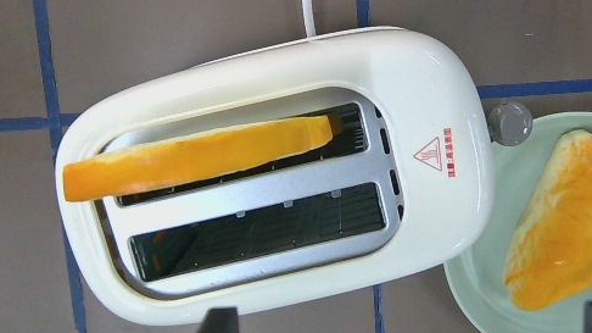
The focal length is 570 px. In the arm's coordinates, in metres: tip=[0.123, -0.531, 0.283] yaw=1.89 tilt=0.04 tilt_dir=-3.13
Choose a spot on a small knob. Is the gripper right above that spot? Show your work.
Small knob: at (510, 122)
Where the gripper would land: (386, 206)
Gap right in the picture ≈ 0.069 m
Gap up in the picture ≈ 0.039 m
Picture right, in the arm's axes = (cos(yaw), sin(yaw)) = (cos(1.89), sin(1.89)) = (-0.314, 0.949)
Picture up, in the arm's axes = (-sin(yaw), cos(yaw)) = (-0.949, -0.314)
Move = gap right · picture right + gap up · picture up = 0.069 · (-0.314, 0.949) + 0.039 · (-0.949, -0.314) = (-0.059, 0.053) m
Goal = tip + move = (0.123, -0.531) + (-0.059, 0.053) = (0.064, -0.478) m
Length of the move = √((-0.059)² + 0.053²) = 0.079 m
Lined up (within 0.02 m)? 0.079 ≥ 0.02, so no
